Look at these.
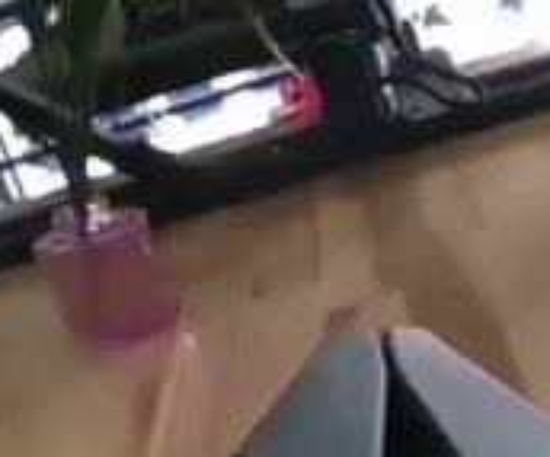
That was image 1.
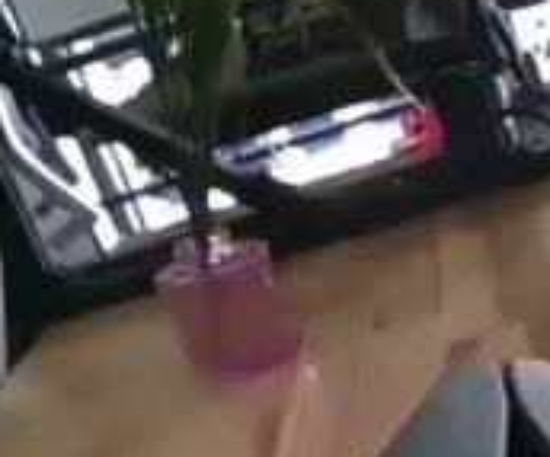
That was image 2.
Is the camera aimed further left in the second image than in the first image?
yes
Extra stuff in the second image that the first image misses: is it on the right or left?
left
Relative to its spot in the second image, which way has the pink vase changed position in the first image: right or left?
left
